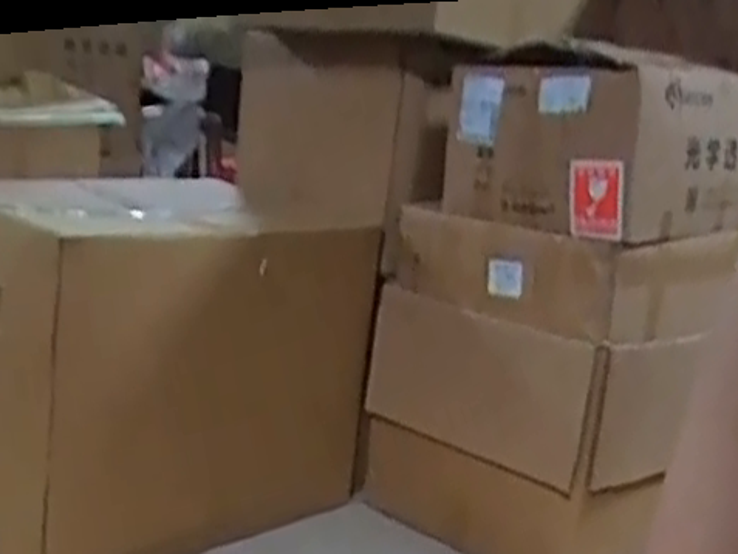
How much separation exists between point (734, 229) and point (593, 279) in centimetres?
31.6

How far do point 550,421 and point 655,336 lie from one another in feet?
0.645

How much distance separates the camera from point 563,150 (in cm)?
146.1

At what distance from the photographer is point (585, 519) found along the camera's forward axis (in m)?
1.495

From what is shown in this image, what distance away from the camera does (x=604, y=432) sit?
1.449m

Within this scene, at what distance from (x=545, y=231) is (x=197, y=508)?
0.681 meters

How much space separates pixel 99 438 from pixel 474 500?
0.543m

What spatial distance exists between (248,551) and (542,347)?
1.693ft

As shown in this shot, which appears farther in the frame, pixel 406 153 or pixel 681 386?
pixel 406 153

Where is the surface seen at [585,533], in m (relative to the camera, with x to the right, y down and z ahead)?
(0.317, 0.374, 1.502)

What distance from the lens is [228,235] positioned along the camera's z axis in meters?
1.371

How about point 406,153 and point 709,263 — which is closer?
point 709,263

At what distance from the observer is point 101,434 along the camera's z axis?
55.77 inches

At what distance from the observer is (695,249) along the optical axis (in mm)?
1526

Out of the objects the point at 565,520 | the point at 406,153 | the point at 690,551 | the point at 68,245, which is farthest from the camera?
the point at 406,153

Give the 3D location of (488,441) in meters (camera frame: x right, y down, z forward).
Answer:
(0.167, 0.231, 1.446)

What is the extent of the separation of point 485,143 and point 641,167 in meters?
0.232

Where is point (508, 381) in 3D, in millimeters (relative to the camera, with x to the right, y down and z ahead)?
(195, 146, 1441)

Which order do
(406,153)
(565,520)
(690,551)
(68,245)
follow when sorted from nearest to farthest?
(68,245) < (690,551) < (565,520) < (406,153)

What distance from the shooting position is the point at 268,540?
151.8cm

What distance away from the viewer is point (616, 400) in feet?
4.751

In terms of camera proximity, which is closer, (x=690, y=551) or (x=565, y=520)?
(x=690, y=551)

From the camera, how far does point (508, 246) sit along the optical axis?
146.3 centimetres
